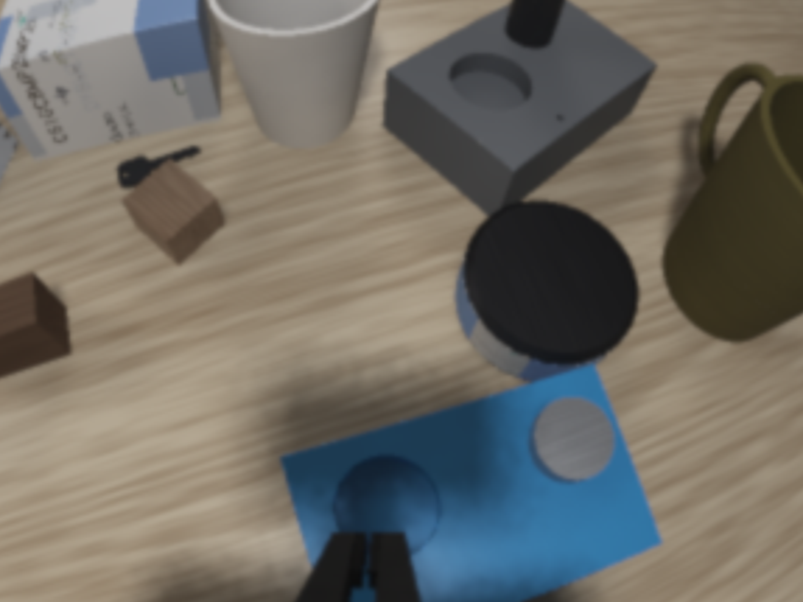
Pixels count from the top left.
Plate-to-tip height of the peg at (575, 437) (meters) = 0.010
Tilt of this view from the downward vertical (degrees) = 26
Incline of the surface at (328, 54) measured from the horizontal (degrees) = 82
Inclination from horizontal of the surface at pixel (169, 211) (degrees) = 0
